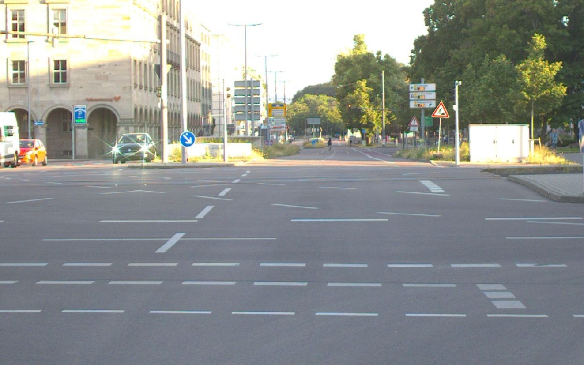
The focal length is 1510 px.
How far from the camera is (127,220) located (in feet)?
76.6

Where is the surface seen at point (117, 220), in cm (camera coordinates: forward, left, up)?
(2335, 268, -57)

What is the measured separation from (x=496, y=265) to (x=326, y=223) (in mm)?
6114

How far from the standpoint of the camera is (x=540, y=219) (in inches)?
895

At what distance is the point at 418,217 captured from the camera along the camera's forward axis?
76.7 feet

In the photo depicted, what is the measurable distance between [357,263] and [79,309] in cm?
475

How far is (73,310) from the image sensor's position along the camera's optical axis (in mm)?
12536

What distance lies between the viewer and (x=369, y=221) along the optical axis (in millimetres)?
22691

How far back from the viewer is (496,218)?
75.4ft

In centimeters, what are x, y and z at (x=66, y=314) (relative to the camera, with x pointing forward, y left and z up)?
(1227, 181, -106)

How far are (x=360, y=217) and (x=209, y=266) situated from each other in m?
7.61

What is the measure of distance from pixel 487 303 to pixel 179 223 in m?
9.89

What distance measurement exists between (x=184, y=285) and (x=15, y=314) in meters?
2.56

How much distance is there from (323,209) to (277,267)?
9.19 meters

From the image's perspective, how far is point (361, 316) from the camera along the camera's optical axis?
12.4 m

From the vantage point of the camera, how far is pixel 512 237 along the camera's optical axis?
19.8m

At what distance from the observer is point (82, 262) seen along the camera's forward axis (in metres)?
16.8

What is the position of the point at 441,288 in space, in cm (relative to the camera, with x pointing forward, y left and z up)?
(1442, -143, -100)
